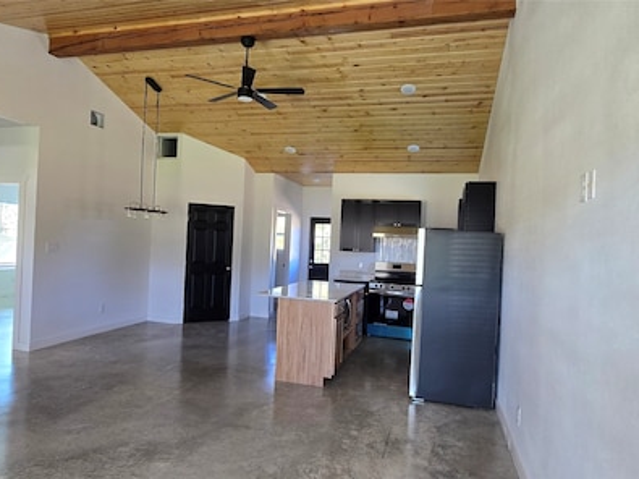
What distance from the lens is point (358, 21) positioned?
4.20 metres

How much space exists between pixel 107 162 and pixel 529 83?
5.35 m

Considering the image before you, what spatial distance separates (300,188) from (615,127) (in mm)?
8586

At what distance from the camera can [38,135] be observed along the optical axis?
5351 millimetres

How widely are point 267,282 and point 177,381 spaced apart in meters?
3.96

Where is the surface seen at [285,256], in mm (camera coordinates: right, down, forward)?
(-690, 346, 9564)

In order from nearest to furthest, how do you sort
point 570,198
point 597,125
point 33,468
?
point 597,125
point 570,198
point 33,468

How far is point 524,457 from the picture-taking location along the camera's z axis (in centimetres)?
280

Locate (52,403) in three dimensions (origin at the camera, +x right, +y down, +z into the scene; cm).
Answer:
(-215, 132, 380)

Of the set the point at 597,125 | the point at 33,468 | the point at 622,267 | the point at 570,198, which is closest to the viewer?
the point at 622,267

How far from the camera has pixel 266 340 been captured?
6482 millimetres

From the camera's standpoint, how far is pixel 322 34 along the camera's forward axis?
448cm

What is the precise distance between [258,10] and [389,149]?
302 centimetres

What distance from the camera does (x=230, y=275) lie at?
7956 millimetres

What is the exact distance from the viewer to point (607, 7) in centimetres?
170

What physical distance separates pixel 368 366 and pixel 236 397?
1799 millimetres

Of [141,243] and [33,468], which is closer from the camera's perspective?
[33,468]

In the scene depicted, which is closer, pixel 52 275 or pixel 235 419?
pixel 235 419

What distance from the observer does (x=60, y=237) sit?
5722 millimetres

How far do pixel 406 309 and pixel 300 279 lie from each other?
13.1 feet

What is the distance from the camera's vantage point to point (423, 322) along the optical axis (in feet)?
13.8

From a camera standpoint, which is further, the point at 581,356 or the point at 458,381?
the point at 458,381

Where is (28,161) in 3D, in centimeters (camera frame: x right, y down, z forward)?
(-337, -91, 545)
